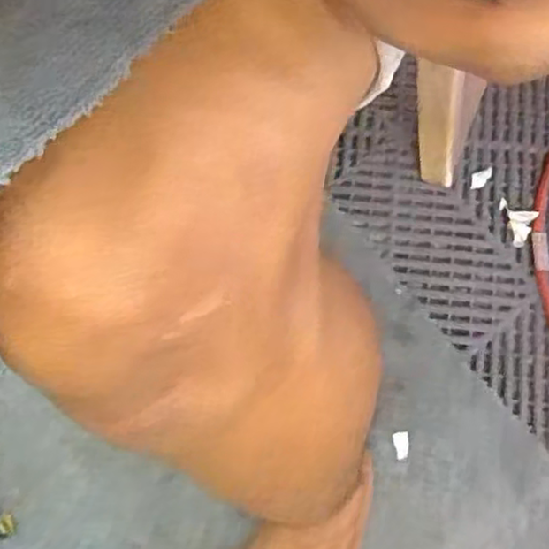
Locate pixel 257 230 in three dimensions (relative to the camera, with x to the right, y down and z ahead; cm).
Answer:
(-0.4, -1.3, 18.7)

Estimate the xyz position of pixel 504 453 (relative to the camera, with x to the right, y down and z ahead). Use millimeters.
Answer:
(197, 148, 605)

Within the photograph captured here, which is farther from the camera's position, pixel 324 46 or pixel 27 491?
pixel 27 491

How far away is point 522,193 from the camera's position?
64.5 cm

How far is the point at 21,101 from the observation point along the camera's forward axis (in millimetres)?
166

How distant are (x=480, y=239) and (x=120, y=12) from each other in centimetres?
52.9

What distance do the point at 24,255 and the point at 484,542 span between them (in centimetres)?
52.9

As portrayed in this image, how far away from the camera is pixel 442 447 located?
608 mm

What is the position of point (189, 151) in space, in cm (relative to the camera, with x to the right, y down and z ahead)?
(-2.0, -3.1, 16.9)

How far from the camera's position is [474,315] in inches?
24.89

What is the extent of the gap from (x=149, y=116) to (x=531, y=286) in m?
0.54

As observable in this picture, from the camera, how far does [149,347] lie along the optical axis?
0.595ft

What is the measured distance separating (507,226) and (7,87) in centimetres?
54.5

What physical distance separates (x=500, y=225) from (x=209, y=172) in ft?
1.71

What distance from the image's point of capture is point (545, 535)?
0.59 m

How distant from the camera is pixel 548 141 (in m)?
0.65

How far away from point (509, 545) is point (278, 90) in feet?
1.71

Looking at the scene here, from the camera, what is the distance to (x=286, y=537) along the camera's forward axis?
519mm

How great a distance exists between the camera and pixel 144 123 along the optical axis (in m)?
0.17
